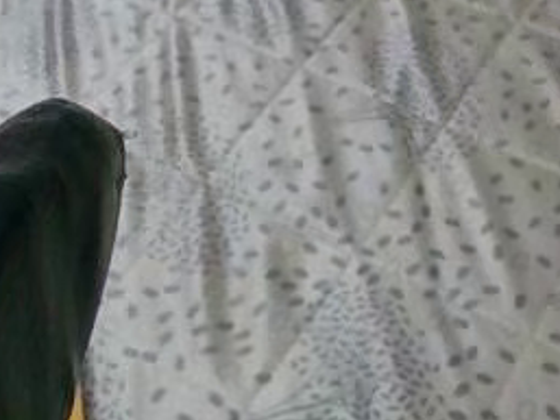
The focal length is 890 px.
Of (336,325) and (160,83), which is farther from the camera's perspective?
(160,83)

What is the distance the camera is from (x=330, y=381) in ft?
1.41

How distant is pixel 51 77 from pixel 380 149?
208 mm

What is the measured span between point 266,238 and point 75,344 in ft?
1.26

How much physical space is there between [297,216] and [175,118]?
0.10 meters

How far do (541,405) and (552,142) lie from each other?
15.5 cm

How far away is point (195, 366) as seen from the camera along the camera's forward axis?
439 mm

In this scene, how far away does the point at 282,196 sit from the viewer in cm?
48.9

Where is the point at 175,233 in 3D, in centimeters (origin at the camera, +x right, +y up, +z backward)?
(-5.4, -1.2, -48.1)

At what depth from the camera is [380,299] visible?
45.2 centimetres

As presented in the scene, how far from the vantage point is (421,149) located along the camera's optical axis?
500 mm

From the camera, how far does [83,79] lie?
54.7 cm

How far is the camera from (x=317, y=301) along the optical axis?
17.91 inches

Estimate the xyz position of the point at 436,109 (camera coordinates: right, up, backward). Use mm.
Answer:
(93, 59, -514)

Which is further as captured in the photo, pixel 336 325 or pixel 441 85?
pixel 441 85

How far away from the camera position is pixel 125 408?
43.0 centimetres

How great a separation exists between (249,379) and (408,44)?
23.4 centimetres

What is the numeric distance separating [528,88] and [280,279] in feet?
0.63

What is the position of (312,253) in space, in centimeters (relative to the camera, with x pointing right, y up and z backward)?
(1.8, -2.2, -46.9)

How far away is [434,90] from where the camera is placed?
52.3 centimetres

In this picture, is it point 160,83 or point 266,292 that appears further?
point 160,83
